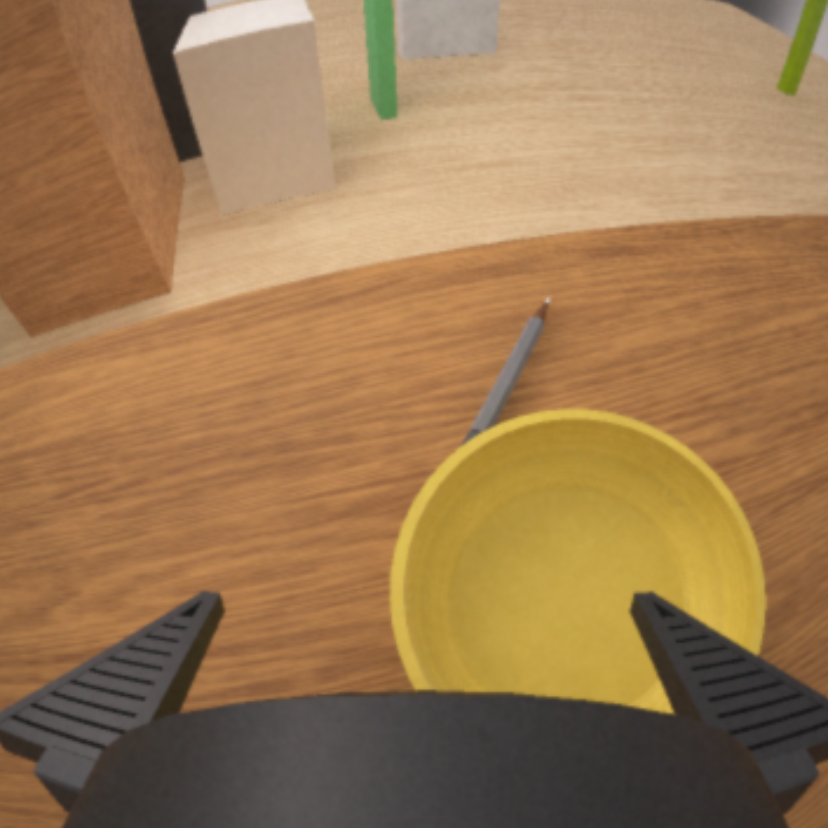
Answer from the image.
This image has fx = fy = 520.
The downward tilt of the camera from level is 58 deg.
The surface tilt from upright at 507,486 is 46 deg.
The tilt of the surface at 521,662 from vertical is 90 deg.
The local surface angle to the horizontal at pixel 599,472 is 46 deg.
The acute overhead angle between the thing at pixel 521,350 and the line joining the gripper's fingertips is 63 deg.
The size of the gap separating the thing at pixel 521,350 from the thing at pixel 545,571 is 0.02m.
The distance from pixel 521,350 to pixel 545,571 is 0.12m.
